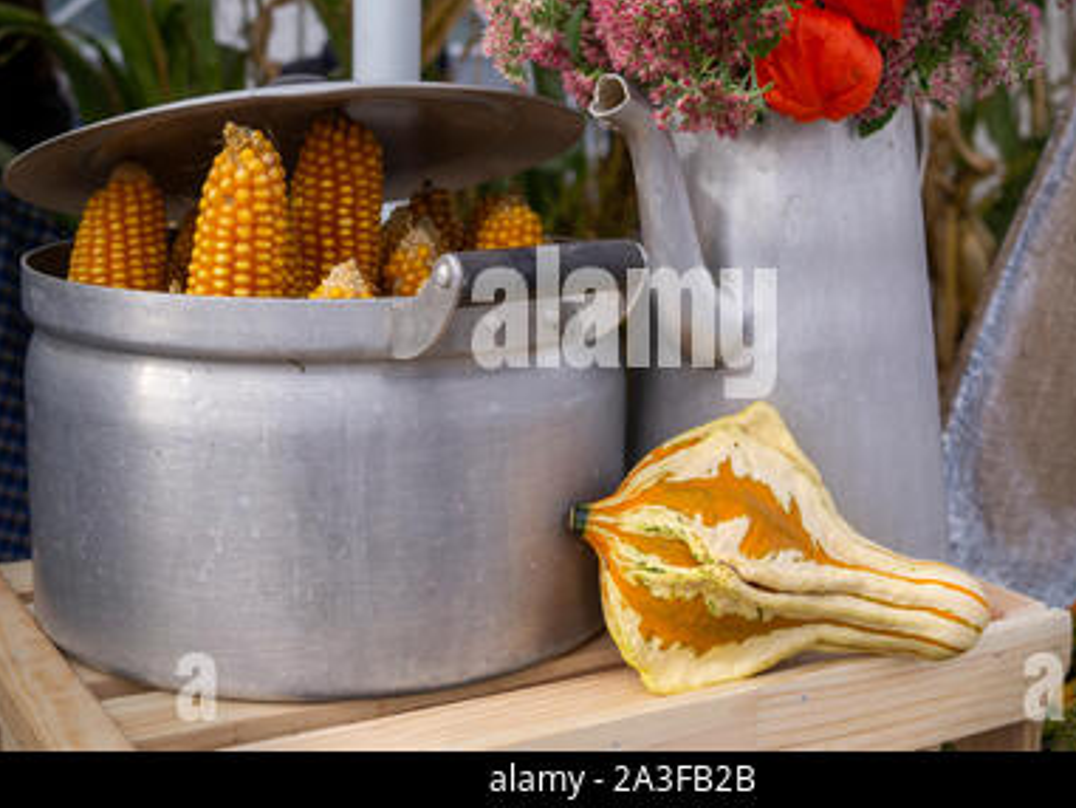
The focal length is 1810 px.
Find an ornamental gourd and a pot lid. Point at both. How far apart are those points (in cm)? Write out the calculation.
Ornamental gourd: pixel (758, 566), depth ≈ 75.0 cm
Pot lid: pixel (286, 117), depth ≈ 80.8 cm
Offset across the image ≈ 28.3 cm
Depth offset = 80.8 − 75.0 = 5.8 cm
Distance = √(offset across the image² + depth offset²) = √(28.3² + 5.8²) = 28.9 cm
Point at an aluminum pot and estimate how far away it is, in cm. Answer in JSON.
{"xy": [312, 481], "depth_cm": 71.6}
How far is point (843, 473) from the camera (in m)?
0.851
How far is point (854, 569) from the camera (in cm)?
77.7
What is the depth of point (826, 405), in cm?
84.3
